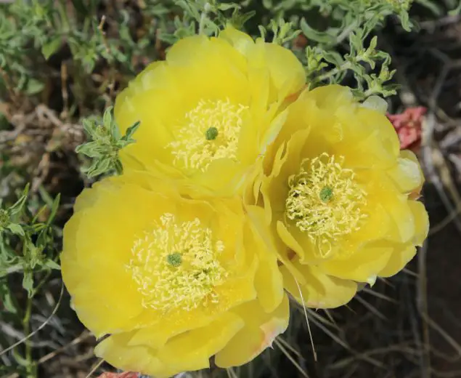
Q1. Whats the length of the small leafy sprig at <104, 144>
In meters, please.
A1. Approx. 0.023 m.

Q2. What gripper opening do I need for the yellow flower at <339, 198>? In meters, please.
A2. Approx. 0.073 m.

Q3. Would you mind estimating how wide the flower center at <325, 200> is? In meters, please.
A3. Approx. 0.028 m.

